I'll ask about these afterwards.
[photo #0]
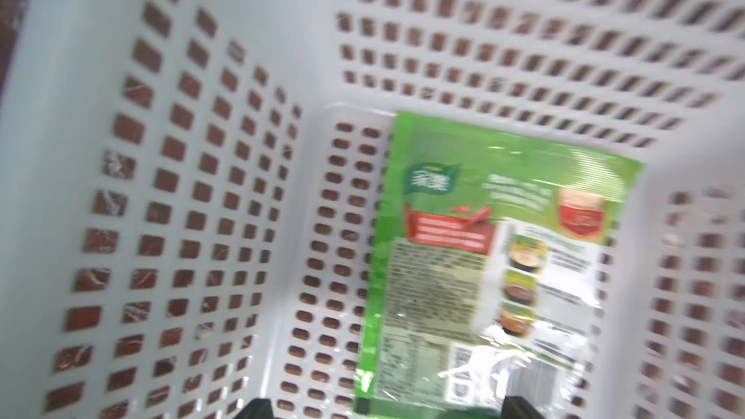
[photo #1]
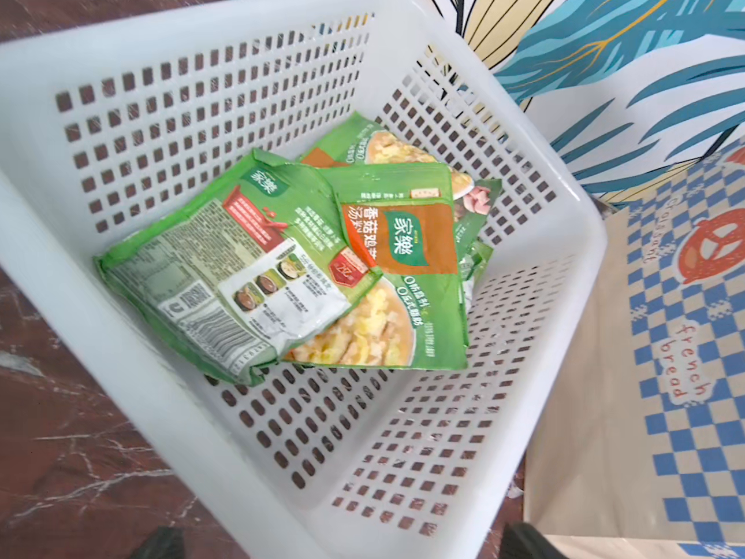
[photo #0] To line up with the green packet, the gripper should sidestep right.
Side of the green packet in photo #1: left.
